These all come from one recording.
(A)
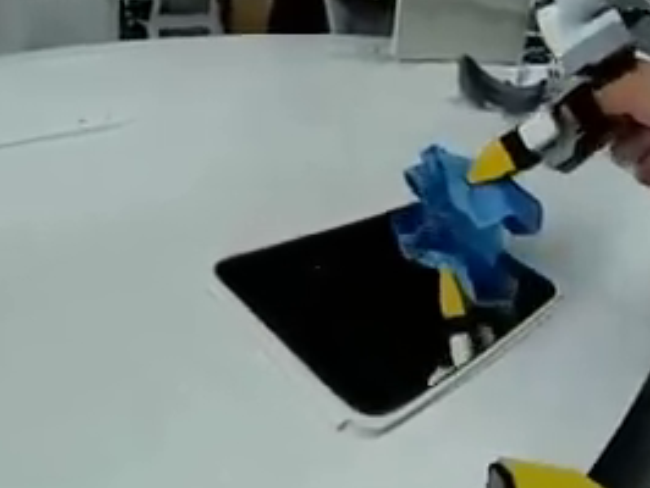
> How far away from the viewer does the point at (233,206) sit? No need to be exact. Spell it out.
Forty-six centimetres
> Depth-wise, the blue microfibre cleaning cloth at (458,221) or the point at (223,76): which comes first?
The blue microfibre cleaning cloth at (458,221)
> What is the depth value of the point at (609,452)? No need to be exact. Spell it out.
Twenty-eight centimetres
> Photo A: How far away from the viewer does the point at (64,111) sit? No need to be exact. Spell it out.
Sixty-five centimetres
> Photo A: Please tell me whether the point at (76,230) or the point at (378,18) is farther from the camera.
The point at (378,18)
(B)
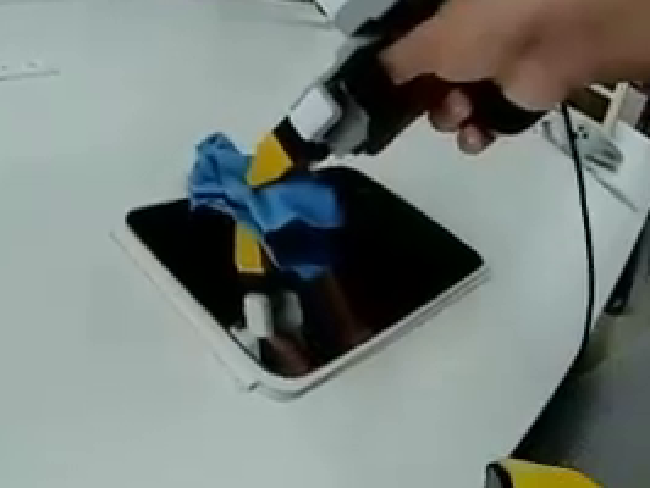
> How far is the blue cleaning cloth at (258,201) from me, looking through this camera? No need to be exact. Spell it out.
Thirty-six centimetres
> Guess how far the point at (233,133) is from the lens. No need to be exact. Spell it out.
Fifty-one centimetres
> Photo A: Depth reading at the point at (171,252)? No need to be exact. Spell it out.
Thirty-eight centimetres
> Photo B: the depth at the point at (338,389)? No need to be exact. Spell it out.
Twenty-seven centimetres
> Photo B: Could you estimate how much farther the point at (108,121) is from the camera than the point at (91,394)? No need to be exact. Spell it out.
Twenty-five centimetres
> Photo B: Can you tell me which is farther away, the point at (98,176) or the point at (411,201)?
The point at (411,201)
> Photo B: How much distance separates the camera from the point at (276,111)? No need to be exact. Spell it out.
Fifty-nine centimetres
